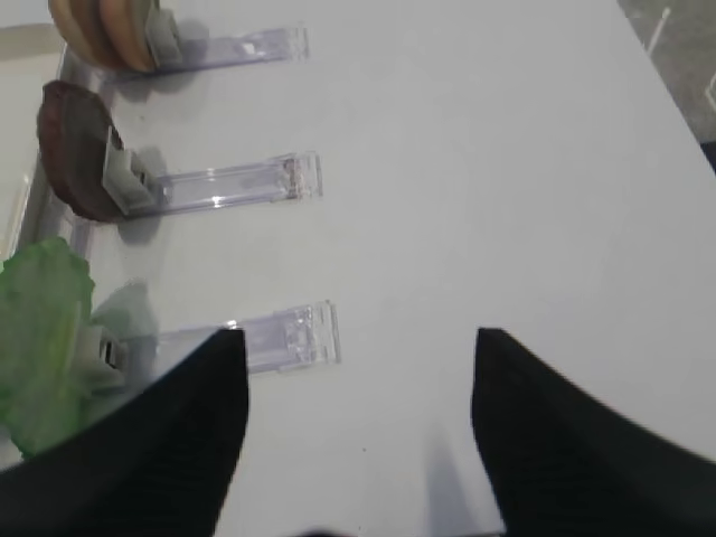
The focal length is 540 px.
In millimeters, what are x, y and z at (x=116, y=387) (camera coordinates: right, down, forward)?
(-144, 80, 324)

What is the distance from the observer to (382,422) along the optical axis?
0.306 meters

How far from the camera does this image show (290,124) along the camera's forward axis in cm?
43.1

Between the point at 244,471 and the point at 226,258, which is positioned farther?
the point at 226,258

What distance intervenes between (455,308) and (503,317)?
0.096 ft

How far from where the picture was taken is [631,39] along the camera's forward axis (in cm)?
45.6

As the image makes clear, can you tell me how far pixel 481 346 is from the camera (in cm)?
11.4

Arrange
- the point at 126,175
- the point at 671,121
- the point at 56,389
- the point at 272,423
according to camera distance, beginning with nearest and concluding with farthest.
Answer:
1. the point at 56,389
2. the point at 272,423
3. the point at 126,175
4. the point at 671,121

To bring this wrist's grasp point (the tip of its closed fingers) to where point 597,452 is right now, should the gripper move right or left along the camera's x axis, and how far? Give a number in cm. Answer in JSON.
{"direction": "right", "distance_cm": 3.1}

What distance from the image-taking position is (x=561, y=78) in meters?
0.438

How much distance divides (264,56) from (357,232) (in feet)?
0.653

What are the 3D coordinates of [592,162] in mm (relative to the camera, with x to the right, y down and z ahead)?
(165, -63, 393)

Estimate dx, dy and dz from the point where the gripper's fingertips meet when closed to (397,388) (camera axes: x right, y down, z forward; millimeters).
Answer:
(22, 54, 193)

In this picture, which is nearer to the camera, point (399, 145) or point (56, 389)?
point (56, 389)

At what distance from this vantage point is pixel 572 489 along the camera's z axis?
0.238 feet

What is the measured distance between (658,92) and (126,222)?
410 millimetres

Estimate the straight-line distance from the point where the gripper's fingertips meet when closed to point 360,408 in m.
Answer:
0.199

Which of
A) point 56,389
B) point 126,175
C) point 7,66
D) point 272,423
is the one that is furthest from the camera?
point 7,66

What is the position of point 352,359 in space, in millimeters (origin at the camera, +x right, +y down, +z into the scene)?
(-5, 65, 327)

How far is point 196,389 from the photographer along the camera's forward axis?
0.090 m

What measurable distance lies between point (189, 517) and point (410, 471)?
0.225 m

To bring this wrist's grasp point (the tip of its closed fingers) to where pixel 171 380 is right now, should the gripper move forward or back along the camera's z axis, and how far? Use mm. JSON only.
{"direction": "back", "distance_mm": 30}

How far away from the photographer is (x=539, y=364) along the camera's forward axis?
9.8 centimetres

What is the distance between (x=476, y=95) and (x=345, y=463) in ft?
0.961

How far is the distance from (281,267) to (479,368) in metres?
0.260

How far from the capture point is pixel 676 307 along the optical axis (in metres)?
0.333
